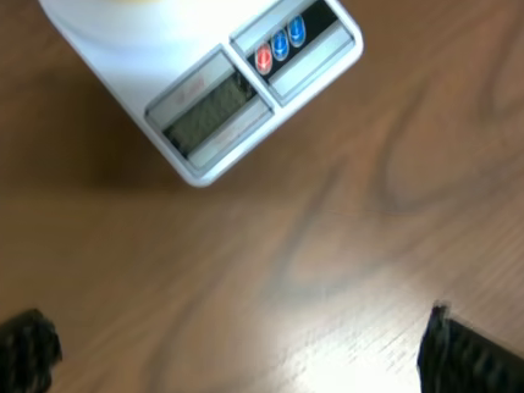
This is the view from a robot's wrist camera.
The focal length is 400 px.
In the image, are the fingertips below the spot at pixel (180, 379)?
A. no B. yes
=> A
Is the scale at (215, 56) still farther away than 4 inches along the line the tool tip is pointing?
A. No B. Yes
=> B
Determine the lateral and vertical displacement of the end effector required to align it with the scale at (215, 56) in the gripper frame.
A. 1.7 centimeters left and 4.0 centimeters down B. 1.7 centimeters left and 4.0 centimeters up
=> B
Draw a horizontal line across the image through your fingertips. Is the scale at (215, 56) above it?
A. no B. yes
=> B
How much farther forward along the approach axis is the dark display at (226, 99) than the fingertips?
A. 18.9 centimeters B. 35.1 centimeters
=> A
